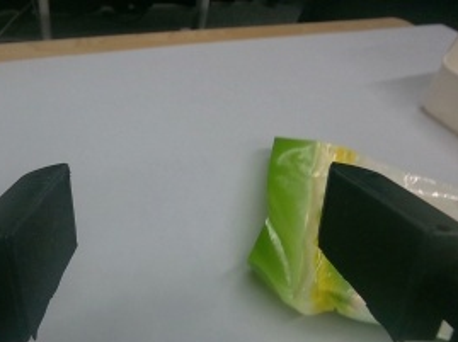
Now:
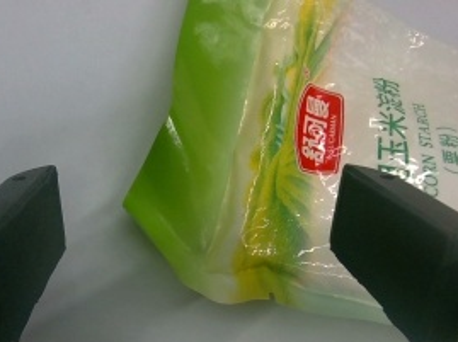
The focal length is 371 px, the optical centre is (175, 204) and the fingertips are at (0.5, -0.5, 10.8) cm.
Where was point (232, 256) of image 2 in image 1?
[309, 289]
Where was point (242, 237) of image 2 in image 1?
[315, 280]
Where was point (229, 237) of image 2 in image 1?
[309, 278]
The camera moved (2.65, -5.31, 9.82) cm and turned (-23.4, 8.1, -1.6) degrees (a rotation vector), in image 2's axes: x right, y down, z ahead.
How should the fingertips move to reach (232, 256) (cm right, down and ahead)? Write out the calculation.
Match in image 1: (309, 289)
Lens distortion: small
Without the rotation = (309, 289) rotated by (23.4, -8.1, 1.6) degrees = (250, 138)
Shift in y = 138 − 256 = -118 px
Pixels from centre = 138 − 204 = -66 px
Depth = (focal length × move down − pixels from centre × move ahead) / shift = (371 × (-5.31) − (-66) × 9.82) / (-118) = (-1970.01 − (-648.12)) / (-118) = -1321.89 / (-118) = 11.2 cm
Right of the camera = (x − centre x) × depth / focal length = (232 − 175) × 11.2 / 371 = 1.7 cm
Down from the camera = (y − centre y) × depth / focal length = (256 − 204) × 11.2 / 371 = 1.6 cm
From the fingertips = (right, down, depth) − fingertips = (1.7, 1.6, 11.2) − (0.5, -0.5, 10.8) = (1.2, 2.1, 0.4) cm
Is that point where the fingertips would close? no
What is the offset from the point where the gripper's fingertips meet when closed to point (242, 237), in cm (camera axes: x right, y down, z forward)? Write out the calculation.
Match in image 1: (315, 280)
Lens distortion: small
Without the rotation = (315, 280) rotated by (23.4, -8.1, 1.6) degrees = (257, 129)
Shift in y = 129 − 237 = -108 px
Pixels from centre = 129 − 204 = -75 px
Depth = (focal length × move down − pixels from centre × move ahead) / shift = (371 × (-5.31) − (-75) × 9.82) / (-108) = (-1970.01 − (-736.5)) / (-108) = -1233.51 / (-108) = 11.4 cm
Right of the camera = (x − centre x) × depth / focal length = (242 − 175) × 11.4 / 371 = 2.1 cm
Down from the camera = (y − centre y) × depth / focal length = (237 − 204) × 11.4 / 371 = 1.0 cm
From the fingertips = (right, down, depth) − fingertips = (2.1, 1.0, 11.4) − (0.5, -0.5, 10.8) = (1.6, 1.5, 0.6) cm
Is that point where the fingertips would close? maybe
